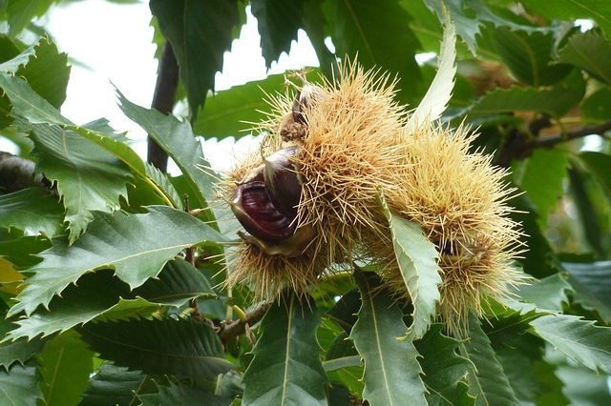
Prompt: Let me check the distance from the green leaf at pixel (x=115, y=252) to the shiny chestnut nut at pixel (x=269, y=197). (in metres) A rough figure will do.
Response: 0.06

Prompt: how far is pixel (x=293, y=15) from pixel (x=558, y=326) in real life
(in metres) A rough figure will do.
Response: 0.21

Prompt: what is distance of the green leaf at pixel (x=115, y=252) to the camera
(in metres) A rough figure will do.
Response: 0.45

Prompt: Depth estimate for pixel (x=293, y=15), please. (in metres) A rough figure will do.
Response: 0.63

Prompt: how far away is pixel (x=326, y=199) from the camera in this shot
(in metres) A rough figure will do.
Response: 0.44

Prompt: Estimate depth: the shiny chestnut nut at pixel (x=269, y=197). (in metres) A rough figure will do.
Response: 0.45

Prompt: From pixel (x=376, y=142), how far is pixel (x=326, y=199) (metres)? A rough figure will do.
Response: 0.03

